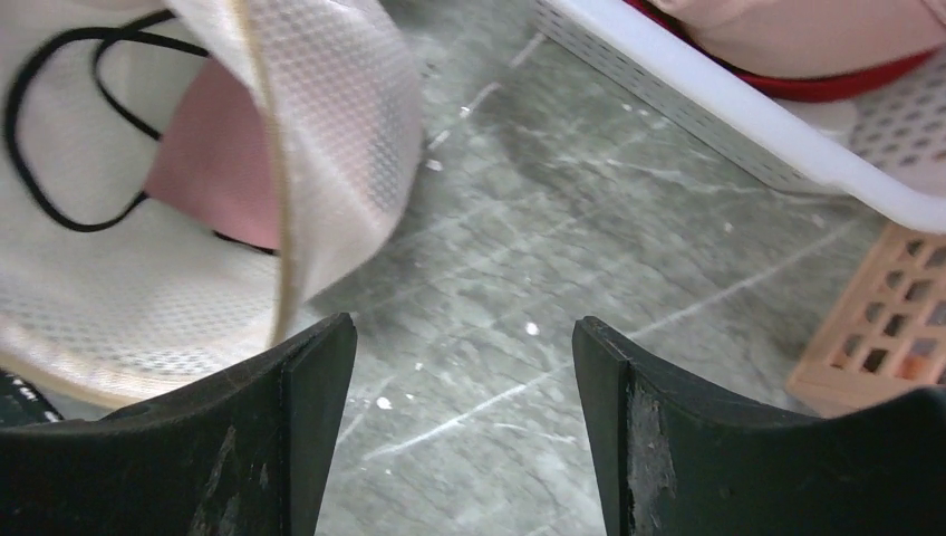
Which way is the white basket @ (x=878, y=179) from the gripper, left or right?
right
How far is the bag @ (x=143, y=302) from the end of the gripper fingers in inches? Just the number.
5.8
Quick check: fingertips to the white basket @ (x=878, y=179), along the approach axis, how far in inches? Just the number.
2.4
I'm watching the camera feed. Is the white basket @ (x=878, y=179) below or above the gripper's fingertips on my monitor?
above
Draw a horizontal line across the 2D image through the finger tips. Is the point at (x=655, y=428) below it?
yes
